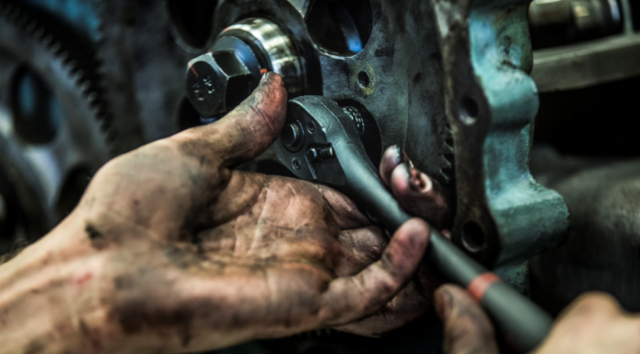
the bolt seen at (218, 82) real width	3.9 cm
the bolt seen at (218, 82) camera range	38.4 cm
